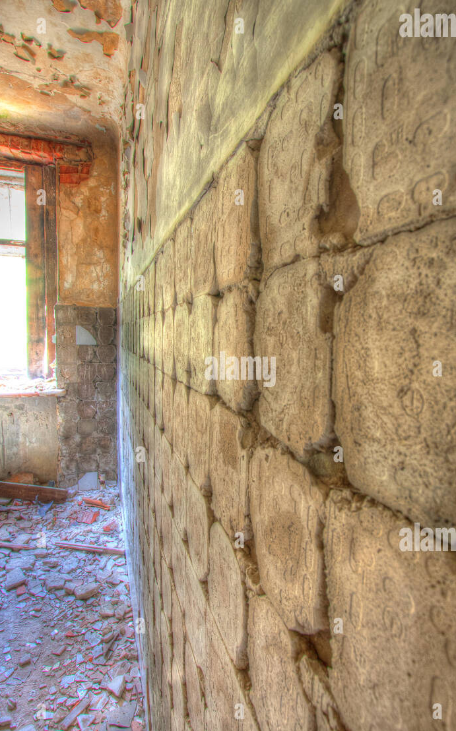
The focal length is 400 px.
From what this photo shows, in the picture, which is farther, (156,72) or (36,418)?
(36,418)

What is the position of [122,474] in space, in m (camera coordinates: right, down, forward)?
(-1.45, 1.52, 5.41)

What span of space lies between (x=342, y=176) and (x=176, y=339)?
1.04 metres

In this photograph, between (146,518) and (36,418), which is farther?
(36,418)

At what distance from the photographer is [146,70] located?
8.68 ft

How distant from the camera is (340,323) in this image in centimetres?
46

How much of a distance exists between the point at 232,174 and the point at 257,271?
0.25 metres

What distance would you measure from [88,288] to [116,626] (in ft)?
15.9

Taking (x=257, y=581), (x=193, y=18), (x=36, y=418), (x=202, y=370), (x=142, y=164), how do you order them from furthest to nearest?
(x=36, y=418), (x=142, y=164), (x=193, y=18), (x=202, y=370), (x=257, y=581)

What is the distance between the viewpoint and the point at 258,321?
70 centimetres

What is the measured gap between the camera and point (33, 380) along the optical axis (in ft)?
22.3

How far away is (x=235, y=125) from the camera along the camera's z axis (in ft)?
2.77

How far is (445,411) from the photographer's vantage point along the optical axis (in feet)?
1.02

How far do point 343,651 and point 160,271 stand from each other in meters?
1.74

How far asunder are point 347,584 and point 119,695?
10.6 feet

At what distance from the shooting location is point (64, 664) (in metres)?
2.97

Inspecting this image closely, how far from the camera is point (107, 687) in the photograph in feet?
9.02

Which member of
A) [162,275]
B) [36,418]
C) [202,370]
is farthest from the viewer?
[36,418]

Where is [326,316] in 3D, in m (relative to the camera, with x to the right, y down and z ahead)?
(0.12, -0.06, 0.49)

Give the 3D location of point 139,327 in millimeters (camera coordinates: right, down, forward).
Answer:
(-638, -266, 2932)

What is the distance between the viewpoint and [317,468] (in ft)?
1.70

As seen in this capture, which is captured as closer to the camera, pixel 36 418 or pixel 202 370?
pixel 202 370

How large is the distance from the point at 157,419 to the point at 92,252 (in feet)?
17.3
